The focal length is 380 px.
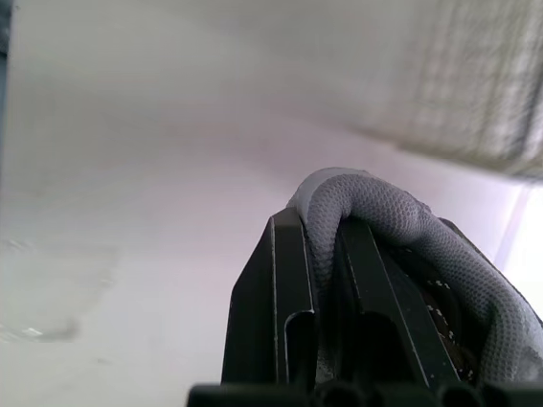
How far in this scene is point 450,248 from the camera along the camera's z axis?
0.256 feet

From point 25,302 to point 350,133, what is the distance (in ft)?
0.691

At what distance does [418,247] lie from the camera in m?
0.080

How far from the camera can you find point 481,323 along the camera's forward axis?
71 millimetres

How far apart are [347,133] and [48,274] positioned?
0.191 metres

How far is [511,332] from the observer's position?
6.8 cm

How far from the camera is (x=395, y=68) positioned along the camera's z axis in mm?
239

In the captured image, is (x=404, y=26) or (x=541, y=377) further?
(x=404, y=26)

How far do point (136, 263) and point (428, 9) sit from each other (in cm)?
23.8

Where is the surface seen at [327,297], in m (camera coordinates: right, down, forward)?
(0.010, 0.018, 0.071)

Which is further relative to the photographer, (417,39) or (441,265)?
(417,39)

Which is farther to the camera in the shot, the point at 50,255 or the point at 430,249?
the point at 50,255

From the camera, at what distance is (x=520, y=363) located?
0.066 metres

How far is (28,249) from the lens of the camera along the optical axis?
197 millimetres

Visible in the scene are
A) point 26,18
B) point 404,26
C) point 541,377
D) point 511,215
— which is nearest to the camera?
point 541,377

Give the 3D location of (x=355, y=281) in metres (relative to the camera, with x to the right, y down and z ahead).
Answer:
(0.014, 0.013, 0.064)

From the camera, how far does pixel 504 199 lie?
12.15 inches

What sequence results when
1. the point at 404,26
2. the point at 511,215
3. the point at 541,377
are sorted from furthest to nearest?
the point at 511,215 > the point at 404,26 > the point at 541,377

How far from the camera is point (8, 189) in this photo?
18.6 centimetres

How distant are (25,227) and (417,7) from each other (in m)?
0.257

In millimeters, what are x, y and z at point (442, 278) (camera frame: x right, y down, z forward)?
(36, 15, 77)

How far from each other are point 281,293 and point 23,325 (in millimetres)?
207
